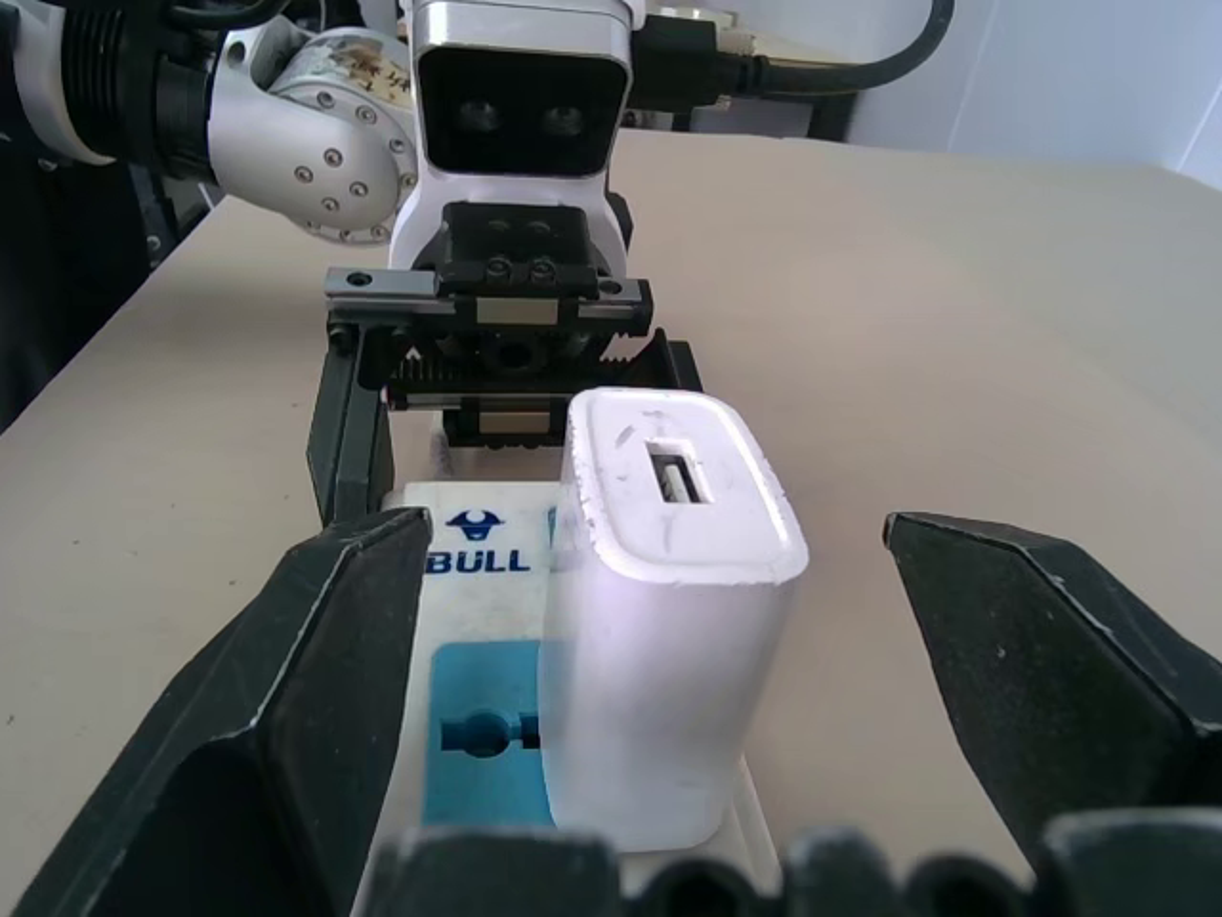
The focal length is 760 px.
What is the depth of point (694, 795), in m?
0.10
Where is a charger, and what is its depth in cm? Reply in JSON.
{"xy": [669, 612], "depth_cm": 8.4}
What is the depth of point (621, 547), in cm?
8.8
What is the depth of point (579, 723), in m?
0.09
